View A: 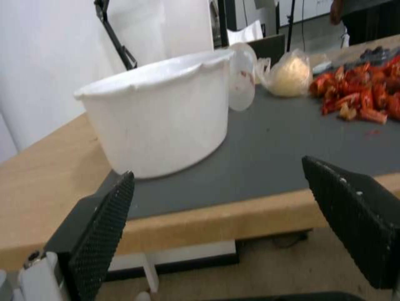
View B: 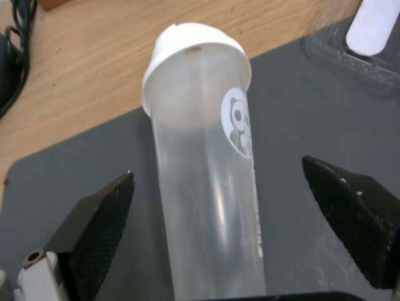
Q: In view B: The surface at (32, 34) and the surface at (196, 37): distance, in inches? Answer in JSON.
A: {"result_in": 14.3}
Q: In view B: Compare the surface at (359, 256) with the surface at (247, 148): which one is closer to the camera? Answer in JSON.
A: {"result": "surface at (359, 256)"}
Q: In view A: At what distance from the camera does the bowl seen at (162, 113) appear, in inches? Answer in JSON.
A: {"result_in": 8.7}
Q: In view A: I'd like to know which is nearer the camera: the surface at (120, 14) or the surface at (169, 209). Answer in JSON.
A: {"result": "surface at (169, 209)"}
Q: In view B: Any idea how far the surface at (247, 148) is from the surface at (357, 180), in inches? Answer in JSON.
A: {"result_in": 2.8}
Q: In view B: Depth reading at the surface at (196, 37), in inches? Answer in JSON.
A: {"result_in": 6.4}
